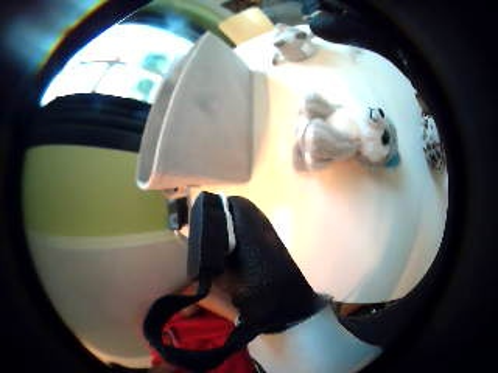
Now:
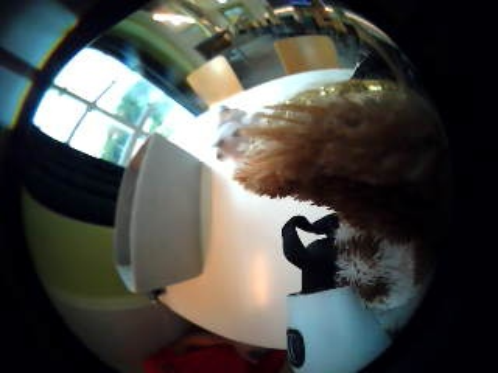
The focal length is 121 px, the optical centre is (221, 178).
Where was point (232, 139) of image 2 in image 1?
[295, 40]
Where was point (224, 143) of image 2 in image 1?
[286, 44]
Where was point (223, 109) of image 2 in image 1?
[276, 24]
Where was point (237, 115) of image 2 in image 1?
[293, 27]
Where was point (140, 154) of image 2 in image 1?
[182, 64]
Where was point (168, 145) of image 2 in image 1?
[220, 45]
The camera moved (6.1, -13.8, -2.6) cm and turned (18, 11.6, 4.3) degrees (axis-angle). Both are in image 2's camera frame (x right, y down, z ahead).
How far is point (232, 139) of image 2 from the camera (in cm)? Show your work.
In image 1: (295, 40)
Lens distortion: too large to triangulate
Depth by eye ≈ 23.0 cm
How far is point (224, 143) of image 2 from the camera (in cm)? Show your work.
In image 1: (286, 44)
Lens distortion: too large to triangulate
Depth by eye ≈ 24.2 cm
